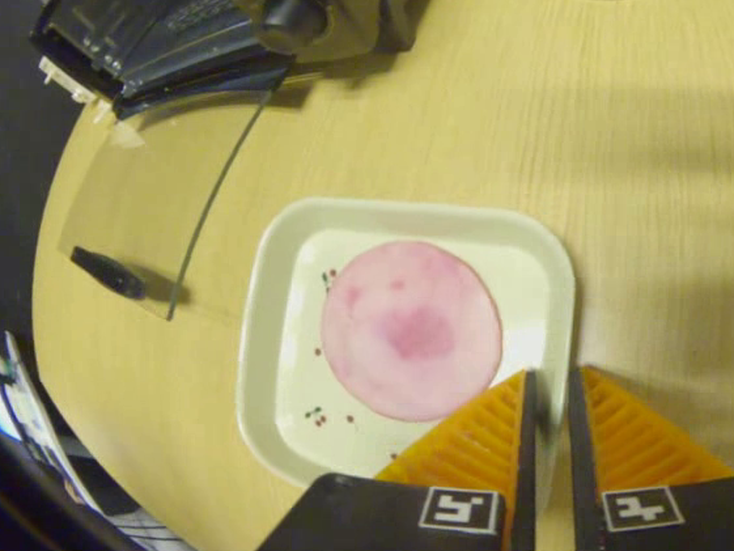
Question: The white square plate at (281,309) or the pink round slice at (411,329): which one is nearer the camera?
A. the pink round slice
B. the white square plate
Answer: A. the pink round slice

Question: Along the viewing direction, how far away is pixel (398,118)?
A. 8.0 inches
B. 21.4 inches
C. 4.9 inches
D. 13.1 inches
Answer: A. 8.0 inches

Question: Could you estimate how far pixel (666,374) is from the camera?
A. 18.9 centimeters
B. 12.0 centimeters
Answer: B. 12.0 centimeters

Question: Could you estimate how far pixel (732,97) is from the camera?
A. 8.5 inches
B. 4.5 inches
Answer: B. 4.5 inches

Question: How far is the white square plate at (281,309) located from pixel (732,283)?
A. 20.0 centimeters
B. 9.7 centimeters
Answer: A. 20.0 centimeters

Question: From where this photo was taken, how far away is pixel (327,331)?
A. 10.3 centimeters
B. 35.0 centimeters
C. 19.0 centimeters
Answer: C. 19.0 centimeters

